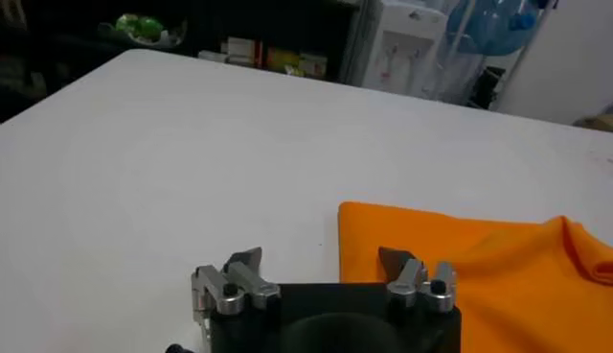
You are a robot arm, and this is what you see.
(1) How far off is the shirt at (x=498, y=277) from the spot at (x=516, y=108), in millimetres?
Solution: They're about 2141 millimetres apart.
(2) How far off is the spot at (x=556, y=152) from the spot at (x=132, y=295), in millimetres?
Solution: They're about 642 millimetres apart.
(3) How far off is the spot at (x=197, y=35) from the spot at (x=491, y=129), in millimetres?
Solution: They're about 1564 millimetres apart.
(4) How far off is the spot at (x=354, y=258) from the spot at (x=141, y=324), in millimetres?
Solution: They're about 153 millimetres apart.
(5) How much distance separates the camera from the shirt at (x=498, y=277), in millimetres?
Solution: Roughly 263 millimetres from the viewpoint.
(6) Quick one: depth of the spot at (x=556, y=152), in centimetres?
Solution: Approximately 53.2 centimetres.
